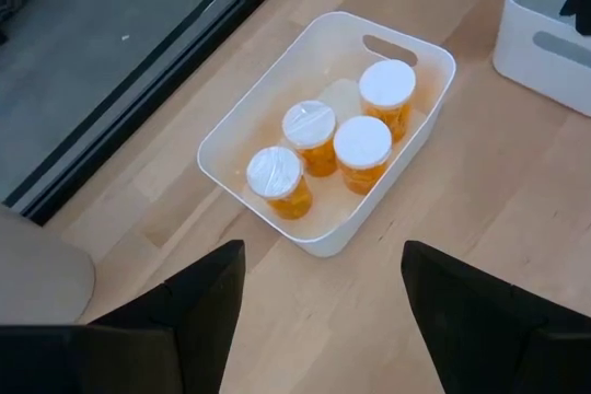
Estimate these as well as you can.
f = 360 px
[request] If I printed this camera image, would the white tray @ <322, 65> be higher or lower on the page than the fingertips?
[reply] higher
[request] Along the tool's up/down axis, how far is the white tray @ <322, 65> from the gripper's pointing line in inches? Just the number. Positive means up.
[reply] 2.5
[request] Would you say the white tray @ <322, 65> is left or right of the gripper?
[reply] right
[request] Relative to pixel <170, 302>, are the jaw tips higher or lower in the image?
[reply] higher
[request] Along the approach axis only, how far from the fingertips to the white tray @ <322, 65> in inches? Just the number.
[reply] 11.8
